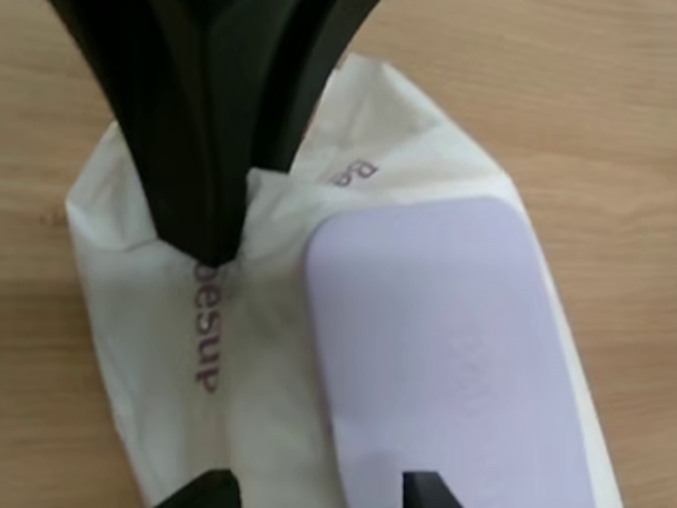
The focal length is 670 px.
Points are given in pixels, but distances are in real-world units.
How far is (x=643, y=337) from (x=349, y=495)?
0.214 meters

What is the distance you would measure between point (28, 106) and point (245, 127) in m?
0.093

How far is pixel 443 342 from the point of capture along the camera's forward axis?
0.153 meters

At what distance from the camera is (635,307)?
0.297 m

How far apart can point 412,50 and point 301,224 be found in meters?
0.139

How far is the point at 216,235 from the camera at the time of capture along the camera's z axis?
16.0 cm

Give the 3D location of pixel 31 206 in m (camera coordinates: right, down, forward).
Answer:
(-0.086, -0.013, 0.197)

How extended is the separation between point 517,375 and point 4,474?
0.138m

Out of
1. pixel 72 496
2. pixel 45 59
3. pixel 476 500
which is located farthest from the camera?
pixel 45 59

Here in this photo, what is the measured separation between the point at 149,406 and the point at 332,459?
0.227 ft

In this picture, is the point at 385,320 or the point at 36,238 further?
the point at 36,238

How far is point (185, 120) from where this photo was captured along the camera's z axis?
14.0 cm

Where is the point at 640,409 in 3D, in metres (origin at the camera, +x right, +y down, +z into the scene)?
(0.138, 0.071, 0.288)

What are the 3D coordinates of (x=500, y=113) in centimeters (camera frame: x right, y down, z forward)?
(6.9, -5.9, 28.1)

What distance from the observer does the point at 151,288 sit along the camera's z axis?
0.183 meters

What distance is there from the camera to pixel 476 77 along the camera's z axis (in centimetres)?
27.8

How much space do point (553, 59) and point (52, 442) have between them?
0.830ft

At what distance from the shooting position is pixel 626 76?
1.060 feet

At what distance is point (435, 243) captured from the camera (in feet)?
0.518

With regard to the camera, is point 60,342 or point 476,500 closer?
point 476,500

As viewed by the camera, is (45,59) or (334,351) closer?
(334,351)

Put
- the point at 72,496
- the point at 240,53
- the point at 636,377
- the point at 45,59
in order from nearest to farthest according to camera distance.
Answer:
1. the point at 240,53
2. the point at 72,496
3. the point at 45,59
4. the point at 636,377

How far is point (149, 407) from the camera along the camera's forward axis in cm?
18.7
